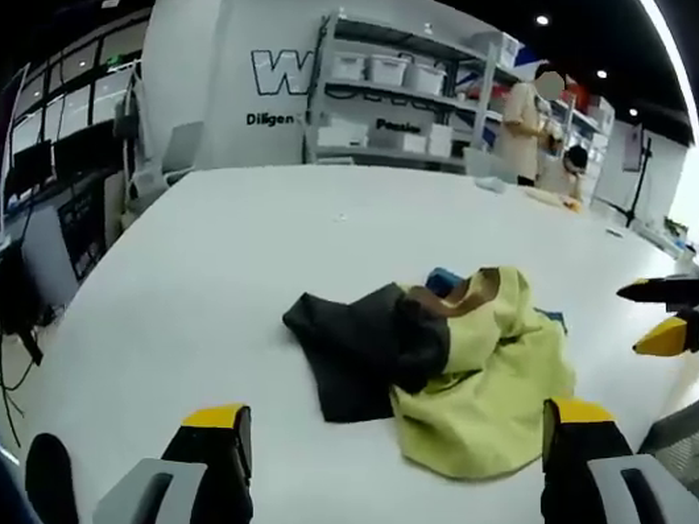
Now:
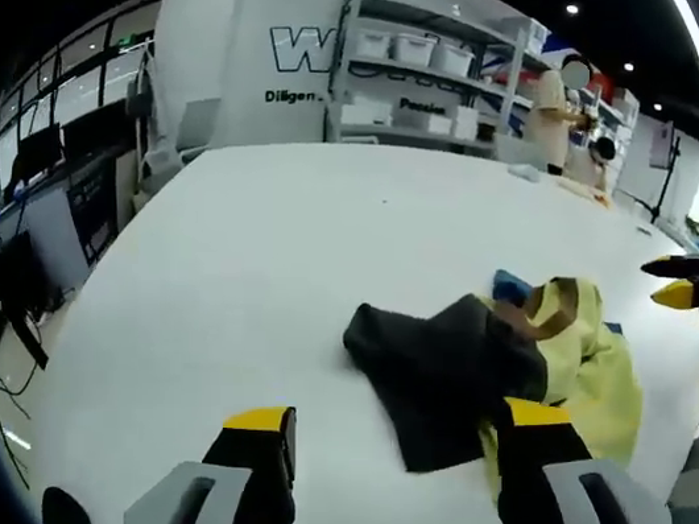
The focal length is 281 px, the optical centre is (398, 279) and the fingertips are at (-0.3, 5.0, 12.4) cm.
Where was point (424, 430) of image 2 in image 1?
[345, 390]
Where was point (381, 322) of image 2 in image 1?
[317, 307]
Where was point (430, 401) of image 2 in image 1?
[350, 367]
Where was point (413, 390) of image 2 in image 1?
[336, 357]
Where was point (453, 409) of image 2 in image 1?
[367, 373]
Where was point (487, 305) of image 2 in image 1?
[403, 289]
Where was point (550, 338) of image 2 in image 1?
[462, 315]
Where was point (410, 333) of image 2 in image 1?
[337, 313]
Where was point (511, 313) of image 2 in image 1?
[423, 294]
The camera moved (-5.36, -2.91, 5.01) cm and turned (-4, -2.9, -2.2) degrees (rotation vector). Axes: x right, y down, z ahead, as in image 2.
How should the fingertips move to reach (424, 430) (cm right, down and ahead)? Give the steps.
Match in image 1: (345, 390)
Lens distortion: too large to triangulate
Estimated depth ≈ 16.7 cm
Right of the camera ≈ 1.7 cm
Down from the camera ≈ 10.0 cm
Offset = (right, down, depth) − fingertips = (1.7, 10.0, 16.7) − (-0.3, 5.0, 12.4) = (2.0, 5.0, 4.3) cm
If I closed now, would that point be between the fingertips? no
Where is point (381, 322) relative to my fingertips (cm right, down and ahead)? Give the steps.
Match in image 1: (317, 307)
Lens distortion: too large to triangulate
Estimated depth ≈ 22.2 cm
Right of the camera = (x − centre x) × depth / focal length = (381 − 398) × 22.2 / 281 = -1.3 cm
Down from the camera = (y − centre y) × depth / focal length = (322 − 279) × 22.2 / 281 = 3.4 cm
Offset = (right, down, depth) − fingertips = (-1.3, 3.4, 22.2) − (-0.3, 5.0, 12.4) = (-1.0, -1.6, 9.8) cm
If I closed now, would that point be between the fingertips? no
